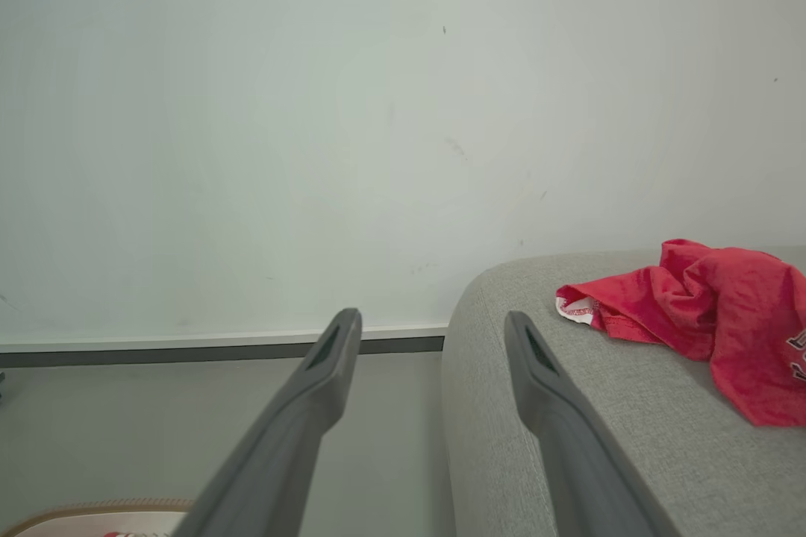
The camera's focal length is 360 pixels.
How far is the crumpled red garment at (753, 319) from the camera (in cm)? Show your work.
Real size: about 9.1 cm
Edge pixels: (726, 397), (776, 257)
Apparent size = sqrt((776 - 726)^2 + (397 - 257)^2) = 149 px
Depth = focal length * real size / apparent size = 360 * 9.1 / 149 = 22.0 cm
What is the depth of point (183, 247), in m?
0.65
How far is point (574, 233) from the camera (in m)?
0.69
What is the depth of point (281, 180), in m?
0.60
